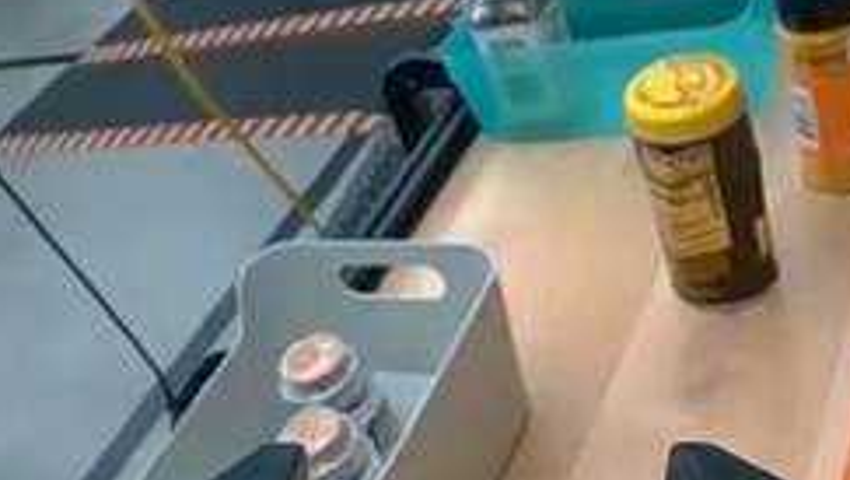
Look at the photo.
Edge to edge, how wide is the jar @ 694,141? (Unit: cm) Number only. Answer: 4.7
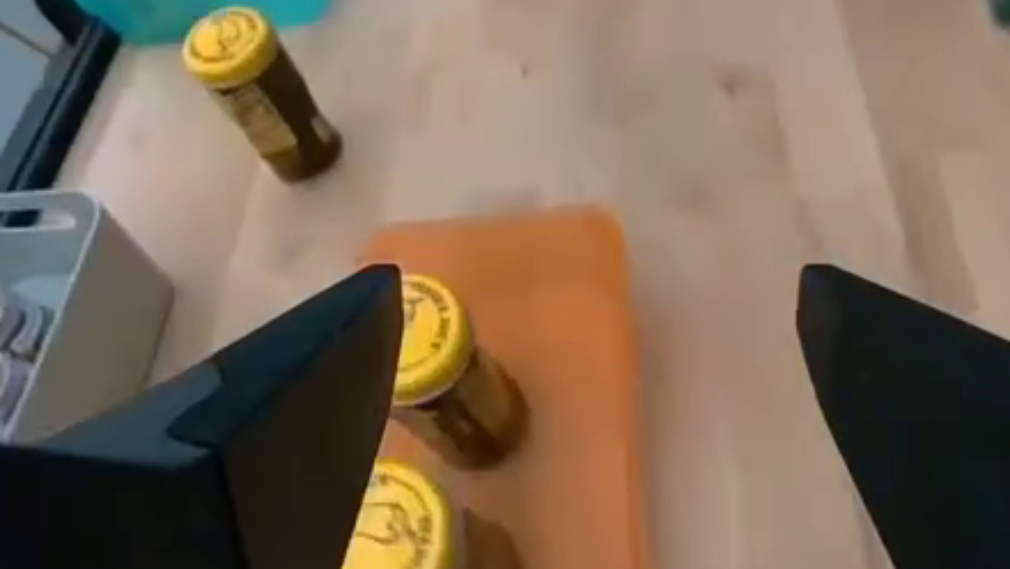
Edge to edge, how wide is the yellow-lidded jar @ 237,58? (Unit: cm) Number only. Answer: 4.3
